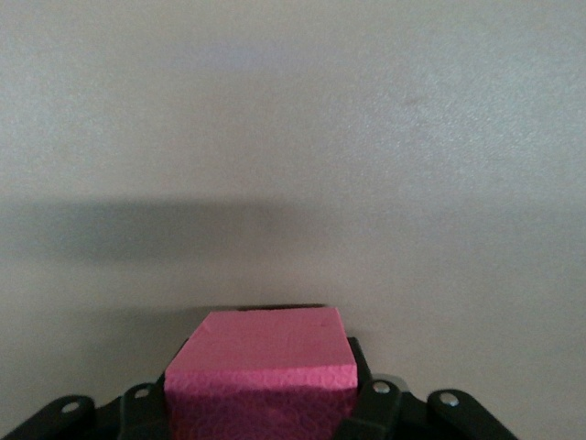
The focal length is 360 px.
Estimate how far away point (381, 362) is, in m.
0.178
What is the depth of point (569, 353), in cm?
17.3
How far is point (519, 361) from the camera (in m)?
0.174
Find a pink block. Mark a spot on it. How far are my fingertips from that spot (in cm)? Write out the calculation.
Where the fingertips would meet: at (271, 350), depth ~ 16.4 cm
Pink block: at (257, 375), depth ~ 10.6 cm
Ahead = object depth - fingertip depth = 10.6 - 16.4 = -5.8 cm
Right of the fingertips ~ 0.0 cm
Down from the fingertips ~ -1.4 cm
Distance = sqrt(ahead**2 + right**2 + down**2) = sqrt((-5.8)**2 + 0.0**2 + (-1.4)**2) = 6.0 cm
